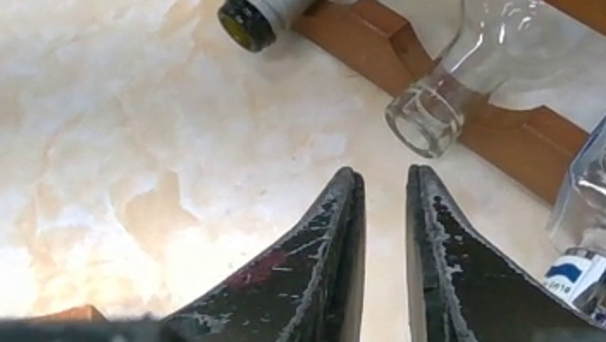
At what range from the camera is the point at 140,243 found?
331 mm

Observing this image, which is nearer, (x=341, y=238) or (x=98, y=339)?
(x=98, y=339)

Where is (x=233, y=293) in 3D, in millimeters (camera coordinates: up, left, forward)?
(-14, 8, 89)

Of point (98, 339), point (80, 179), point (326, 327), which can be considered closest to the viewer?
point (98, 339)

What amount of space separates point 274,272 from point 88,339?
0.059 metres

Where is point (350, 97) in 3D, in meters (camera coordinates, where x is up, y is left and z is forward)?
(0.036, -0.023, 0.357)

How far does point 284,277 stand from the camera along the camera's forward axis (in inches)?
3.66

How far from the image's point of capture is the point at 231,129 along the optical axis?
35.5 cm

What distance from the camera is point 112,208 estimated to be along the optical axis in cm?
34.0

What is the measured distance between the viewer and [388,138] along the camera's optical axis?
343 millimetres

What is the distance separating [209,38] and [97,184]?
9.2cm

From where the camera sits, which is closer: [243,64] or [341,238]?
[341,238]

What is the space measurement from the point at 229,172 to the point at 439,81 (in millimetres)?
104

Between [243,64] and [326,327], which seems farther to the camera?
[243,64]

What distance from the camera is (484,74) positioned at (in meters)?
0.307

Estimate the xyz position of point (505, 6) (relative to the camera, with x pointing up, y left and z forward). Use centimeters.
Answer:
(7.0, -8.7, 30.5)

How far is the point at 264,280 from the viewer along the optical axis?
3.65 inches

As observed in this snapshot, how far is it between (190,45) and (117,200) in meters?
0.089

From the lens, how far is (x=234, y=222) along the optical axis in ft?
1.084

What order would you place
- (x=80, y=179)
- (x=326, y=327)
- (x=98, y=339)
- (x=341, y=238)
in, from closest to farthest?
1. (x=98, y=339)
2. (x=326, y=327)
3. (x=341, y=238)
4. (x=80, y=179)

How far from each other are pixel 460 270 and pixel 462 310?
1.3 centimetres

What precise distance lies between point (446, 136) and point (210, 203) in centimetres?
10.7

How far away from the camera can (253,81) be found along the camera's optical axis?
368mm
